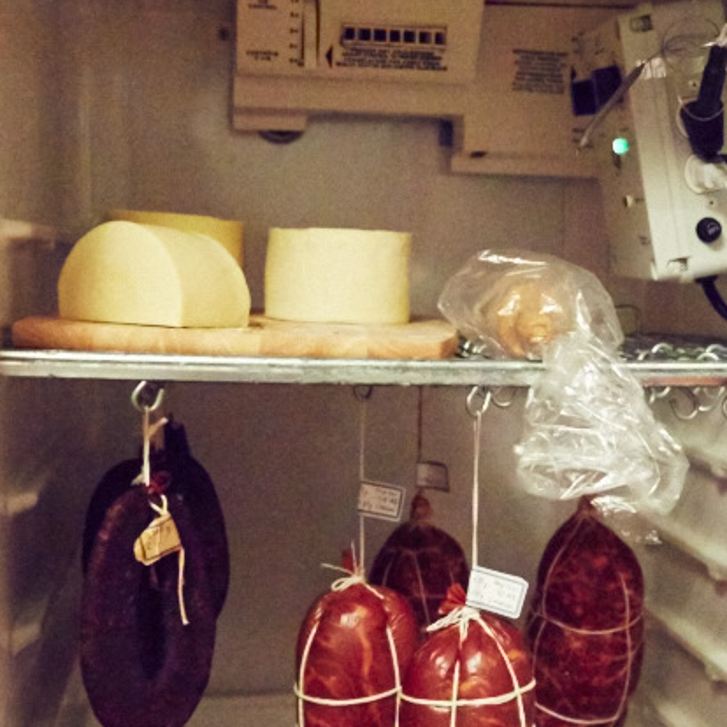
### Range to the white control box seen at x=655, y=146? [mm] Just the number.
1089

